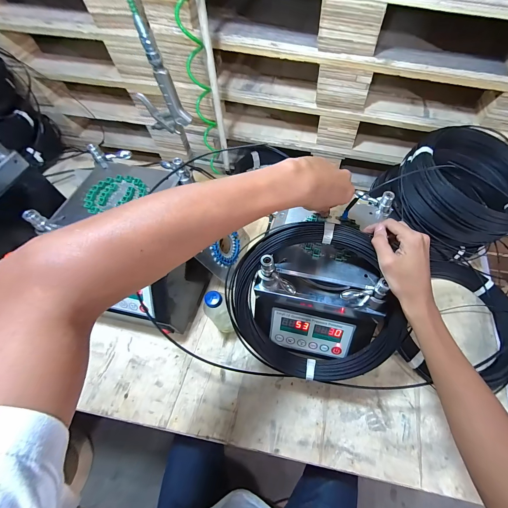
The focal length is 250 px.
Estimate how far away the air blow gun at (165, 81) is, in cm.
44.7
